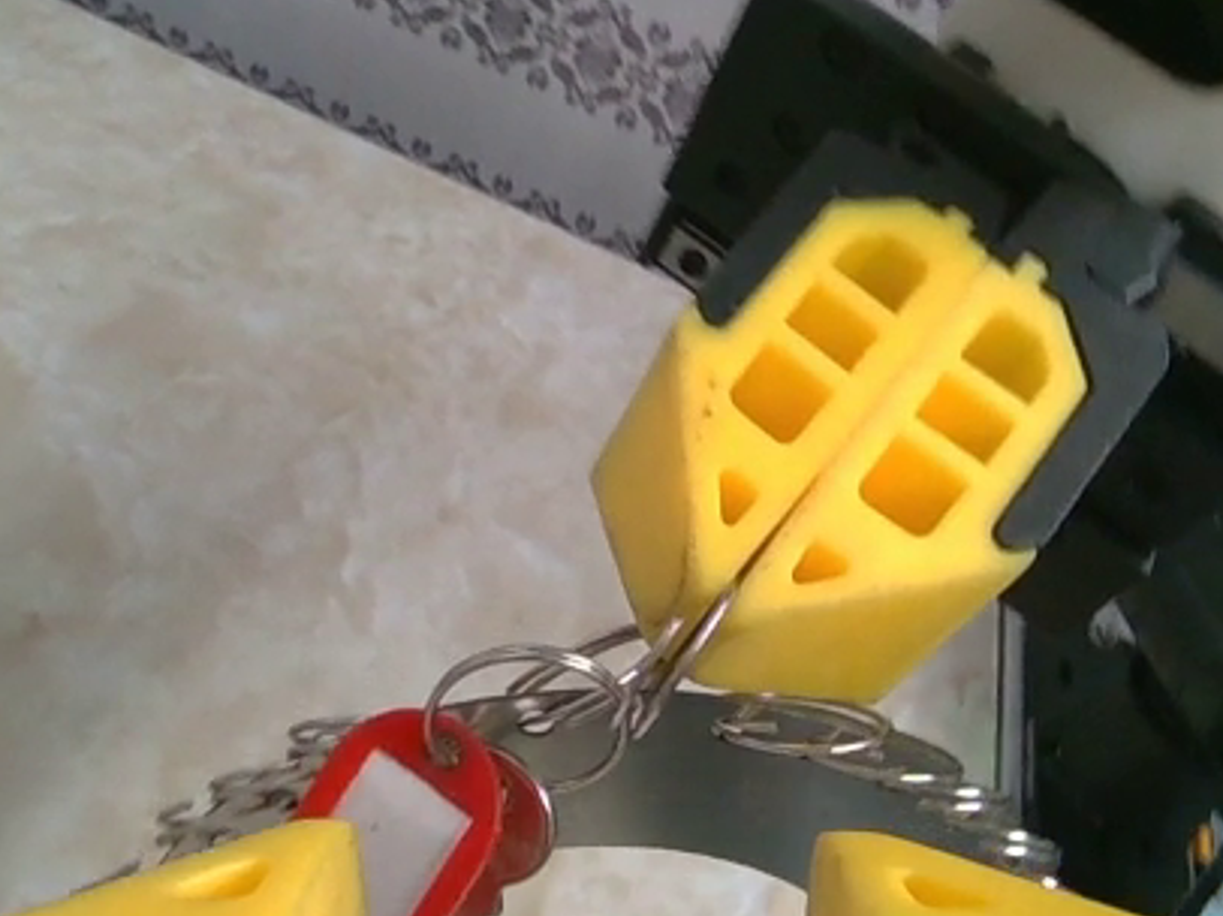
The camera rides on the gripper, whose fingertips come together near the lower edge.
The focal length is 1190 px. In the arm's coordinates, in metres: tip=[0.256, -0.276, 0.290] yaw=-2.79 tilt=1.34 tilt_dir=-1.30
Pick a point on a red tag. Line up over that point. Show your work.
Red tag: at (423, 812)
Spot straight below the gripper: below the picture
Error right in the picture ≈ -0.009 m
Error up in the picture ≈ 0.025 m
Picture right, in the arm's axes = (cos(yaw), sin(yaw)) = (cos(-2.79), sin(-2.79)) = (-0.939, -0.344)
Picture up, in the arm's axes = (-sin(yaw), cos(yaw)) = (0.344, -0.939)
Move = error right * picture right + error up * picture up = -0.009 * (-0.939, -0.344) + 0.025 * (0.344, -0.939) = (0.017, -0.020) m
New position = tip + move = (0.256, -0.276) + (0.017, -0.020) = (0.273, -0.296) m
Length of the move = sqrt(0.017^2 + (-0.020)^2) = 0.026 m
Already lined up (within 0.02 m)? 0.026 >= 0.02, so no
